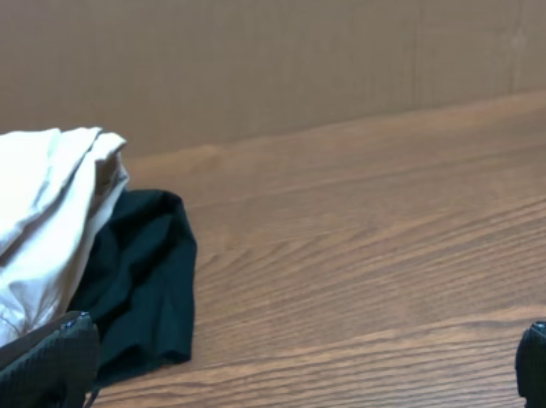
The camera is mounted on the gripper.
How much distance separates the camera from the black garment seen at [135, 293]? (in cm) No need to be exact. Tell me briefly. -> About 33 cm from the camera.
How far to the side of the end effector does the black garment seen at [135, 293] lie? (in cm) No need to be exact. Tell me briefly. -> 13 cm to the left or so.
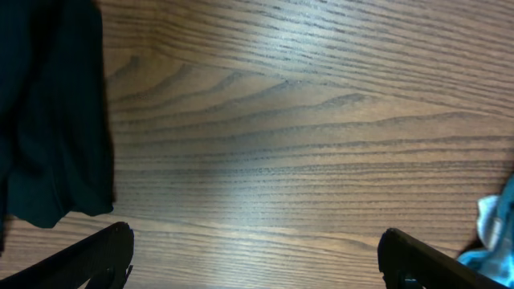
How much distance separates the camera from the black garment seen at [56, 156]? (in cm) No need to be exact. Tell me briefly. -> About 15 cm from the camera.
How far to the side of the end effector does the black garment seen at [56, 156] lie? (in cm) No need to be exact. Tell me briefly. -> 12 cm to the left or so.
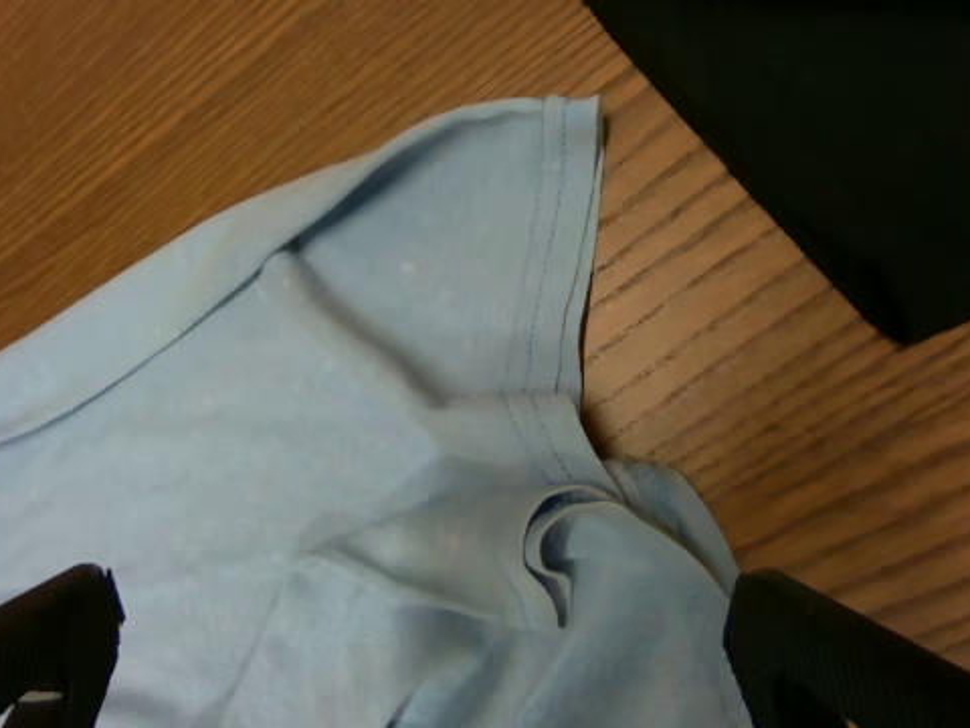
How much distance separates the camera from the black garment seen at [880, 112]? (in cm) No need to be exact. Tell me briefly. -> About 16 cm from the camera.
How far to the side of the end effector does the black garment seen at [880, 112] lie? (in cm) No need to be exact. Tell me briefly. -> 11 cm to the right or so.
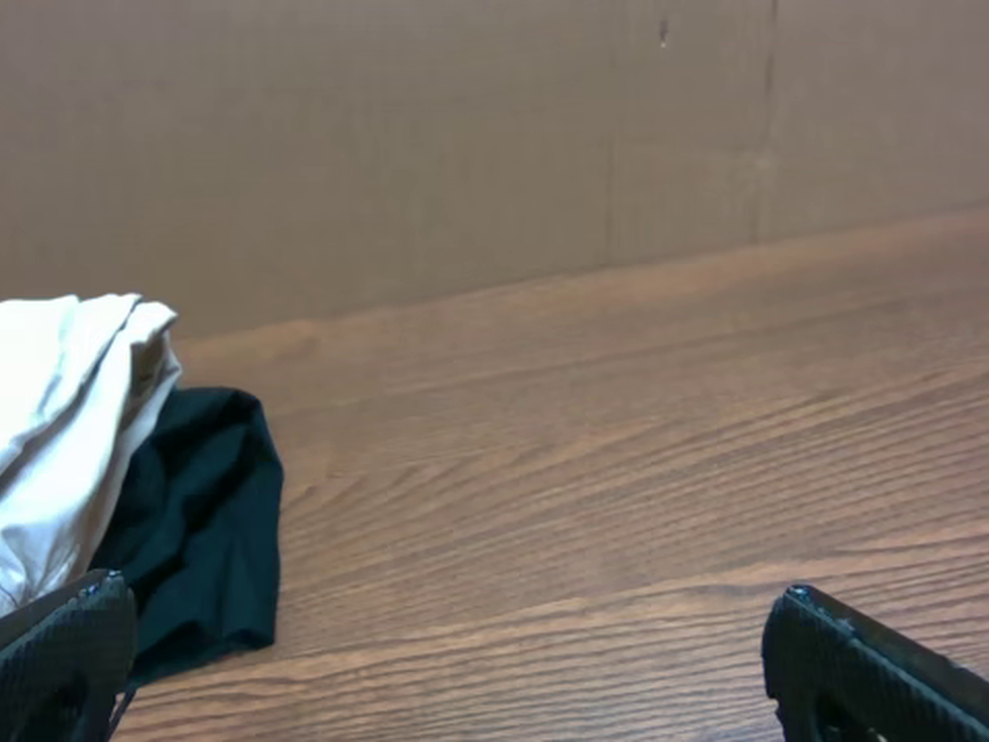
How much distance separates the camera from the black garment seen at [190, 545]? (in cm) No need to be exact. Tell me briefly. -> About 33 cm from the camera.
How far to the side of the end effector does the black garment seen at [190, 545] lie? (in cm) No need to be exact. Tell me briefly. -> 13 cm to the left or so.
